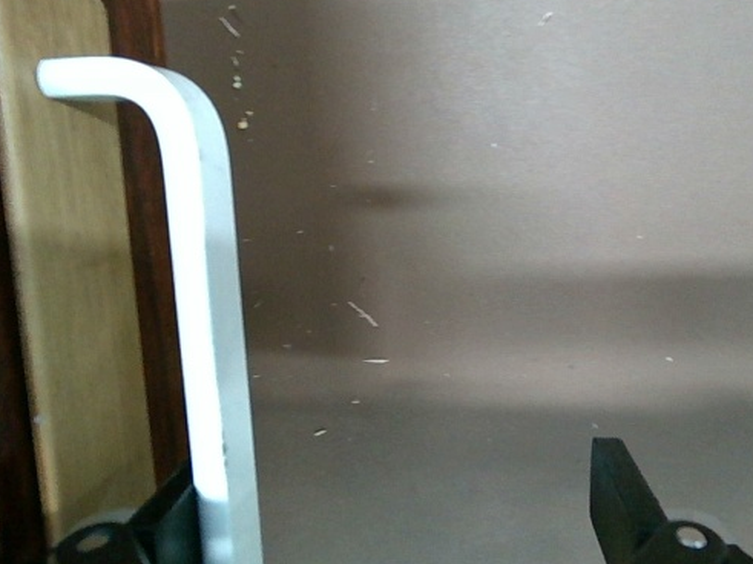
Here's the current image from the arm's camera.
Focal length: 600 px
| the white metal bar handle located at [206, 314] alignment move from the gripper axis | left: 3.8cm and up: 5.0cm |
